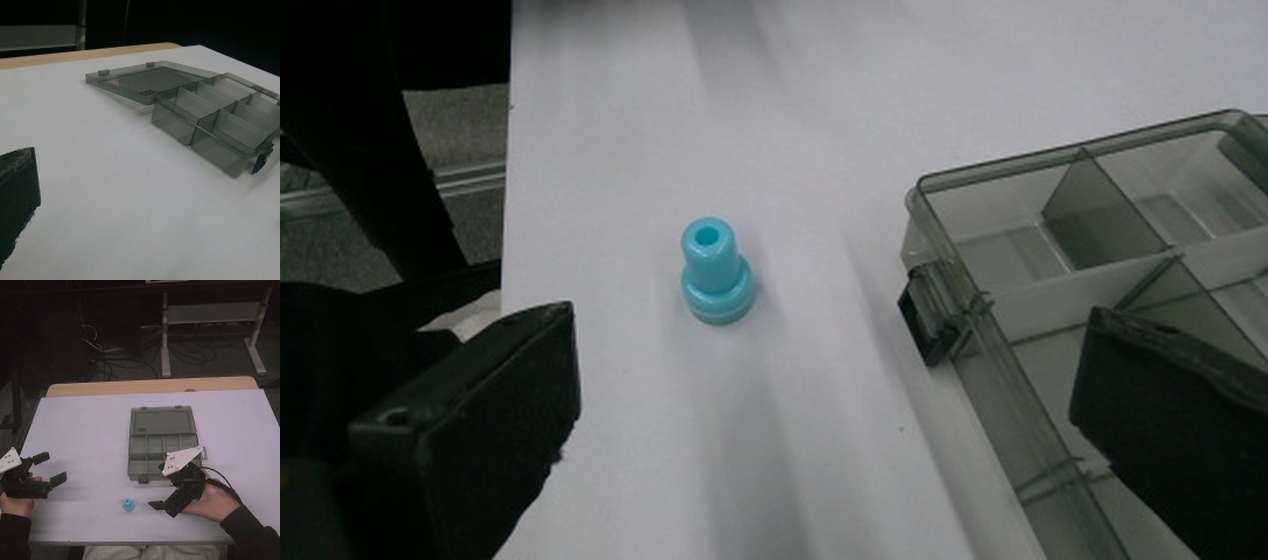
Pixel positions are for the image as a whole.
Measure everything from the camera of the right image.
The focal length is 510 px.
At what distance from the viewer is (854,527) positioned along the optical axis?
0.499 ft

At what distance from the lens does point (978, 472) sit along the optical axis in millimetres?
159

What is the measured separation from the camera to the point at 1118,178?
0.648 feet

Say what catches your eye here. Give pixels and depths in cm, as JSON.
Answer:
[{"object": "box", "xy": [1096, 269], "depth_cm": 15.1}, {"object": "plug", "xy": [715, 272], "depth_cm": 17.0}]

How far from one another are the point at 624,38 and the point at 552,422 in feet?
0.915

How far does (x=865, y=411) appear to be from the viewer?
171 mm

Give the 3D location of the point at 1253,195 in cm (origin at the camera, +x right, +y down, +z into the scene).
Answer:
(18.1, -3.2, 19.0)

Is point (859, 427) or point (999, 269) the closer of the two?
point (859, 427)

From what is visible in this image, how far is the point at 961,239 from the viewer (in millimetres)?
207

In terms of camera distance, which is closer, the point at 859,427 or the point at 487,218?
the point at 859,427

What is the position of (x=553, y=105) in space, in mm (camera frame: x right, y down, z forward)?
(-116, -91, 265)

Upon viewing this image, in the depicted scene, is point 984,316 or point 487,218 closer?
point 984,316

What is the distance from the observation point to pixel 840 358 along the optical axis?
0.182 meters

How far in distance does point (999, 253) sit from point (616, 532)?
0.171 metres

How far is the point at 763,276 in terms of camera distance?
203 mm

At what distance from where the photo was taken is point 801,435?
0.551 feet

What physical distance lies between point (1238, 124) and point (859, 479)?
18.9 cm

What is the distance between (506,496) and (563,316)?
0.090 ft
